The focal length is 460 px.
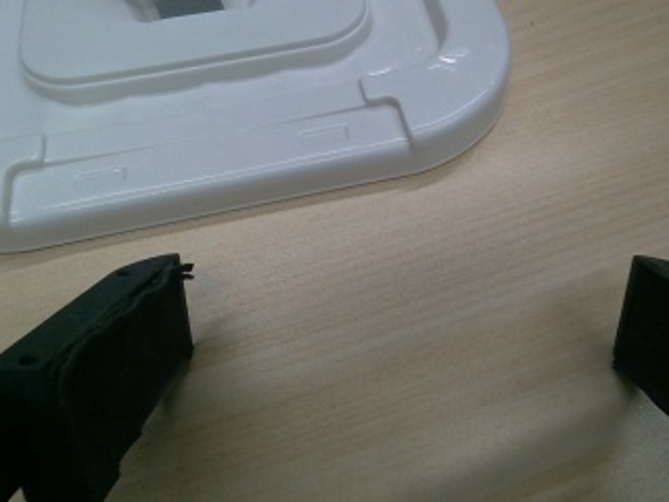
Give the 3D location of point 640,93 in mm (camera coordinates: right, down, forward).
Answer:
(90, -47, 127)

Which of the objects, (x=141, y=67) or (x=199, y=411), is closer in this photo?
(x=199, y=411)

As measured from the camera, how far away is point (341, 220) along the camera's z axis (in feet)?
0.376

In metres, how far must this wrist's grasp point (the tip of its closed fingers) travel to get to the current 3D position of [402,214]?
0.017

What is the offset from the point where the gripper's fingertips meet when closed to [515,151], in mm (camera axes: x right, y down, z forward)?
(32, -35, 8)

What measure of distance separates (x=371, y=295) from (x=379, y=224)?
0.062 ft

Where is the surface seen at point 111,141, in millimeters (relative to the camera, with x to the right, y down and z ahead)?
(-57, -28, 120)

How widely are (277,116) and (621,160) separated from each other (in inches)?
3.68

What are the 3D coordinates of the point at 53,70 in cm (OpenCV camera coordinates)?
(-7.7, -5.0, 12.9)

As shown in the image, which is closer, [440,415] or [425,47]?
[440,415]

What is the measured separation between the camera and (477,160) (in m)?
0.120

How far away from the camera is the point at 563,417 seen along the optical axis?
91mm

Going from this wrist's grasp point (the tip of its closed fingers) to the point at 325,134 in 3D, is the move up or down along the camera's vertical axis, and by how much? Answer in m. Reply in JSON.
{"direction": "up", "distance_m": 0.037}

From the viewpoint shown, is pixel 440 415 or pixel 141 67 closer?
pixel 440 415

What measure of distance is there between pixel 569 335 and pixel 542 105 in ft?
0.223

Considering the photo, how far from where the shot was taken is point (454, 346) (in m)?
0.099

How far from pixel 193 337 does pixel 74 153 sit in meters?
0.057

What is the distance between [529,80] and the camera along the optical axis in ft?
0.430

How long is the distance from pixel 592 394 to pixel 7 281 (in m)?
0.137

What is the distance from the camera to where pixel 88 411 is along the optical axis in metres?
0.063

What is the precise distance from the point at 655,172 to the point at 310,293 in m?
0.097

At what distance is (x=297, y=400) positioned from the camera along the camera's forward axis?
9.6 cm

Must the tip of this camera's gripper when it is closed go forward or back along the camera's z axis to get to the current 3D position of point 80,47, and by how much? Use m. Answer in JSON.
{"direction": "forward", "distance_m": 0.019}

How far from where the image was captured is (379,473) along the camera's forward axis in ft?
0.292

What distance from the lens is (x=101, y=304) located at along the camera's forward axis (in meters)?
0.071
